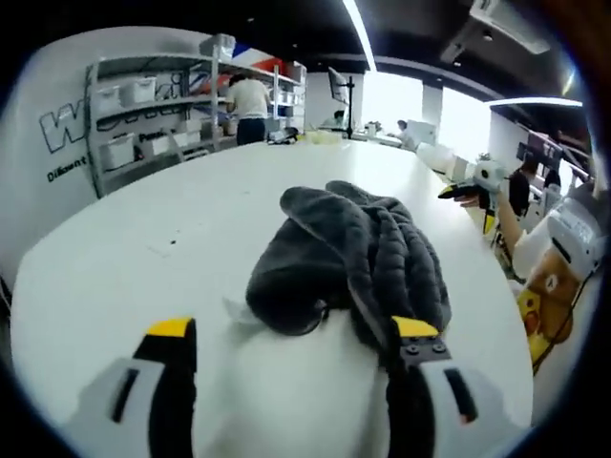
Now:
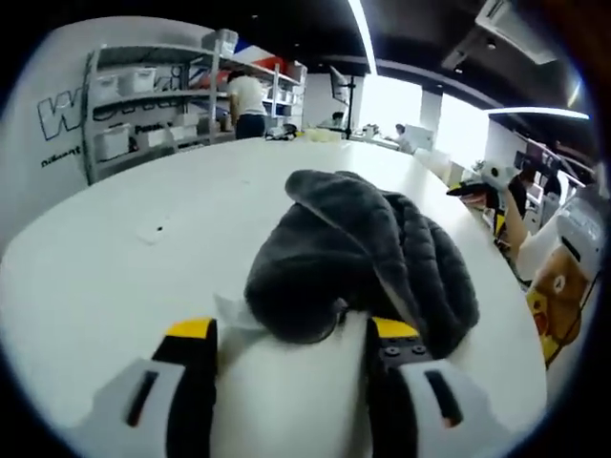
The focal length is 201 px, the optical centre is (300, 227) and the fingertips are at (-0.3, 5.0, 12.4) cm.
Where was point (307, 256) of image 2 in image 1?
[295, 266]
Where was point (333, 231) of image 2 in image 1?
[320, 243]
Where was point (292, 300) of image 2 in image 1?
[281, 300]
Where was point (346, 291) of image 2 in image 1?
[328, 293]
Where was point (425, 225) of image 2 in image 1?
[398, 237]
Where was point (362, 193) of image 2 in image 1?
[342, 210]
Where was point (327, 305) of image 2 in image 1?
[310, 306]
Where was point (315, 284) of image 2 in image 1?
[299, 288]
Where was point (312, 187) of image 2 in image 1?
[302, 203]
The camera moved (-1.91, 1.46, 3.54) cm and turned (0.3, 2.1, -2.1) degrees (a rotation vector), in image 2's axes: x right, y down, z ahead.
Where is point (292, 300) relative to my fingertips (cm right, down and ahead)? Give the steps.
Match in image 1: (281, 300)
Lens distortion: small
Without the rotation = (281, 300) rotated by (-0.3, -2.1, 2.1) degrees = (271, 301)
Parallax in x = 271 − 292 = -21 px
Pixels from centre = 271 − 300 = -29 px
Depth = (focal length × move right − pixels from centre × move ahead) ÷ parallax = (201 × (-1.91) − (-29) × 3.54) ÷ (-21) = (-383.91 − (-102.66)) ÷ (-21) = -281.25 ÷ (-21) = 13.4 cm
Right of the camera ≈ -0.6 cm
Down from the camera ≈ 5.1 cm
Offset = (right, down, depth) − fingertips = (-0.6, 5.1, 13.4) − (-0.3, 5.0, 12.4) = (-0.3, 0.1, 1.0) cm
If I closed now, would that point be between the fingertips? maybe
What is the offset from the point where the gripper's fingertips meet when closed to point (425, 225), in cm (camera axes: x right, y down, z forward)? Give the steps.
Match in image 1: (398, 237)
Lens distortion: too large to triangulate
Depth by eye ≈ 15.7 cm
Right of the camera ≈ 11.3 cm
Down from the camera ≈ -0.2 cm
Offset = (right, down, depth) − fingertips = (11.3, -0.2, 15.7) − (-0.3, 5.0, 12.4) = (11.6, -5.2, 3.3) cm
If I closed now, would that point be between the fingertips? no
